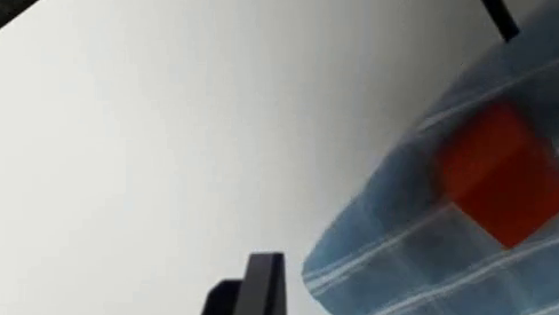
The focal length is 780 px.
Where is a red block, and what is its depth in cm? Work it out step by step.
Position in the image: (506, 181)
Edges: (459, 130), (548, 219)
Size in the image = √((548 − 459)² + (219 − 130)²) = 126 px
Real size ≈ 6.7 cm
Depth = focal length × real size ÷ size in the image = 780 × 6.7 ÷ 126 = 41.5 cm
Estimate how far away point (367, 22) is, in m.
0.407
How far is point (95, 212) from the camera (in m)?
0.469
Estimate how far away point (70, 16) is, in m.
0.401
